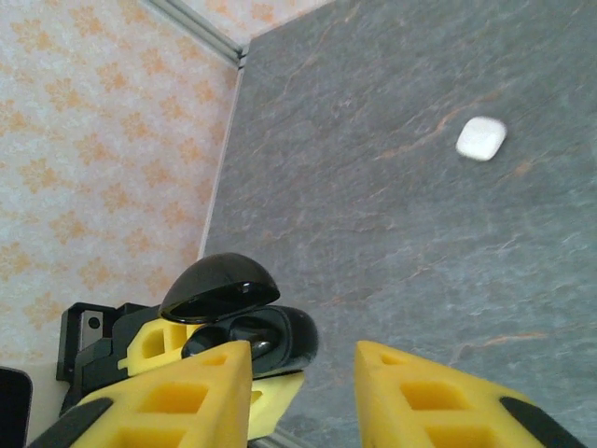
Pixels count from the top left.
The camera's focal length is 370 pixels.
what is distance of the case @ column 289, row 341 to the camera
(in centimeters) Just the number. 11.3
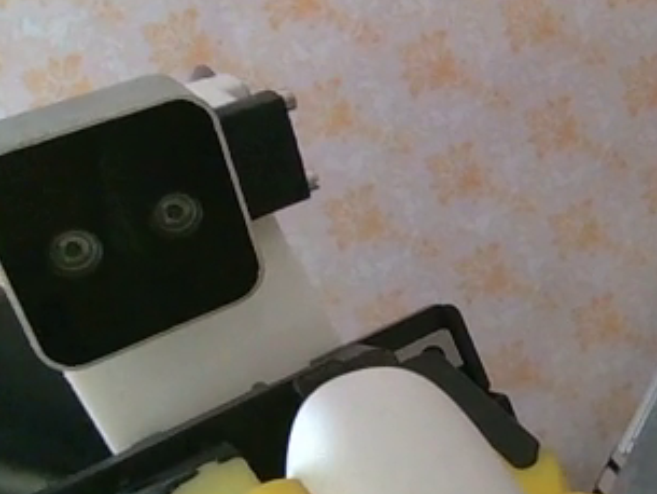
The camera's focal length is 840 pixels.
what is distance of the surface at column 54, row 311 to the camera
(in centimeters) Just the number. 15.4
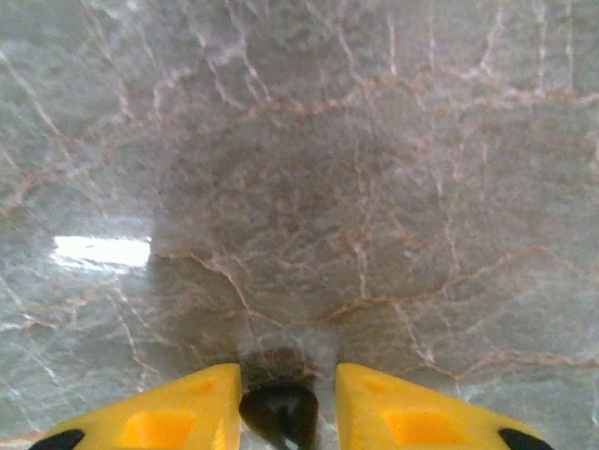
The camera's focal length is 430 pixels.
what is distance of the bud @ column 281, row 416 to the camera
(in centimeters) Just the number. 8.7
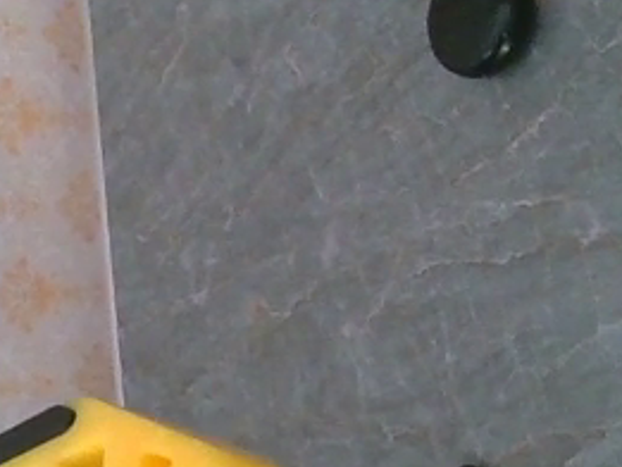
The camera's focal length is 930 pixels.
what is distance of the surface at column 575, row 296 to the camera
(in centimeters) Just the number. 38.5
